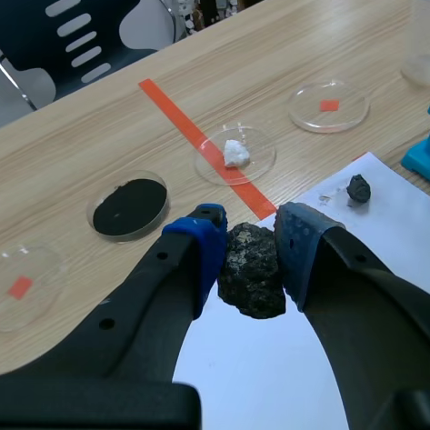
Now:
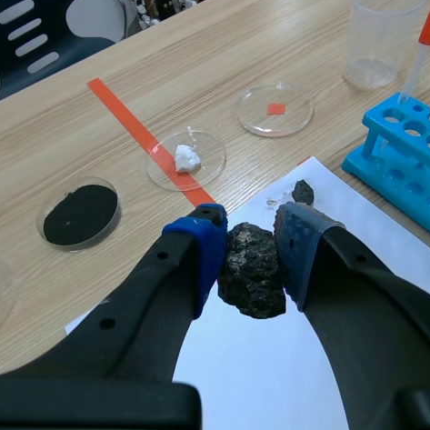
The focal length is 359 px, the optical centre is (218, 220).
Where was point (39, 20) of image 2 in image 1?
[94, 33]
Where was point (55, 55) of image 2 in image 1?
[108, 66]
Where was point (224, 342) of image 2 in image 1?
[272, 339]
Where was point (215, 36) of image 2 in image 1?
[266, 37]
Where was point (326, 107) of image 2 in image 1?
[383, 104]
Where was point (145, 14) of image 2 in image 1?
[192, 28]
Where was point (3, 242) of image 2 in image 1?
[53, 230]
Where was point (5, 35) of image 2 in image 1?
[63, 47]
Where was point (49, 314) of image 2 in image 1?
[94, 301]
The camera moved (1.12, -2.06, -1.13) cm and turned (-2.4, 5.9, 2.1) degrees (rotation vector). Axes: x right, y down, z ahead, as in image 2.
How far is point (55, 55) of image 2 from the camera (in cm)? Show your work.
In image 1: (108, 66)
Lens distortion: small
Corrected for the turn = (108, 66) rotated by (2.4, -5.9, -2.1) degrees = (57, 46)
Parallax in y = 46 − 55 = -9 px, too small to triangulate
Estimated depth ≈ 114.7 cm
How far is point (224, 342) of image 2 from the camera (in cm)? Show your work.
In image 1: (272, 339)
Lens distortion: small
Corrected for the turn = (272, 339) rotated by (2.4, -5.9, -2.1) degrees = (238, 320)
Parallax in y = 320 − 342 = -22 px
Pixels from centre = 320 − 220 = 100 px
Depth = (focal length × move down − pixels from centre × move ahead) ÷ parallax = (359 × (-2.06) − 100 × (-1.13)) ÷ (-22) = (-739.54 − (-113)) ÷ (-22) = -626.54 ÷ (-22) = 28.5 cm
